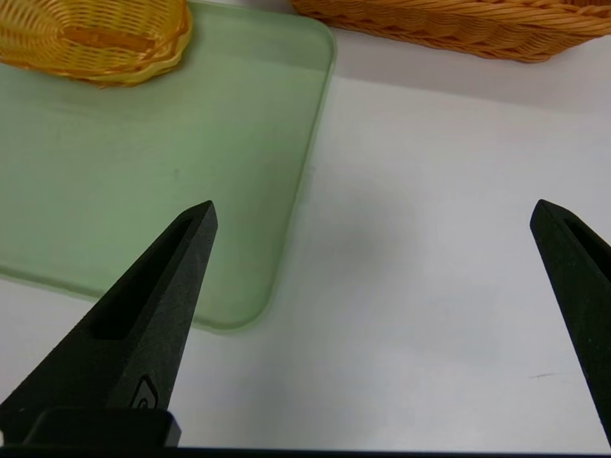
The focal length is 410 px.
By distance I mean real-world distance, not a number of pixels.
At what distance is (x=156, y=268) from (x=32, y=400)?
0.035 m

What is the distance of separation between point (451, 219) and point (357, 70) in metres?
0.151

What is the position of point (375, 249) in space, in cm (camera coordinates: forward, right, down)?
(31.2, 5.4, 1.5)

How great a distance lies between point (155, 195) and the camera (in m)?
0.344

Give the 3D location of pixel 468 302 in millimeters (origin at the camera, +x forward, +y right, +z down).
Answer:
(293, 119, 54)

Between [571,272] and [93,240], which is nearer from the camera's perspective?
[571,272]

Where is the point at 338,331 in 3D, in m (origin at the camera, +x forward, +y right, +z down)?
(0.300, 0.024, 0.075)

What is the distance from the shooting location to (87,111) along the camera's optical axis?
0.371 metres

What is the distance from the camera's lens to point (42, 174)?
1.187ft

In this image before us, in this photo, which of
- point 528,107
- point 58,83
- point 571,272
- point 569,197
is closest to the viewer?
point 571,272

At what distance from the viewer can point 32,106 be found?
0.379 m

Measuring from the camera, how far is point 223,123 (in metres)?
0.353

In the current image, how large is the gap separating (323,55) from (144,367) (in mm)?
333

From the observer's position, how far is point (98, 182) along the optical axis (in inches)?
13.92

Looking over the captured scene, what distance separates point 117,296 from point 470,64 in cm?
34.6

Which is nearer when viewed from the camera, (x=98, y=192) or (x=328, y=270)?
(x=328, y=270)

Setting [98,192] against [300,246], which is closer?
[300,246]

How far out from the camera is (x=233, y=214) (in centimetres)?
33.2

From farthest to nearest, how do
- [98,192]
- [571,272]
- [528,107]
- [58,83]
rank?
[58,83]
[98,192]
[528,107]
[571,272]

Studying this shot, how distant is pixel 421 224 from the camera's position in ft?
1.022

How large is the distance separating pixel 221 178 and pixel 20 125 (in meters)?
0.190

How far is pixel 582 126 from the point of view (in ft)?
1.032

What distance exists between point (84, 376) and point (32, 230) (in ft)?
1.113
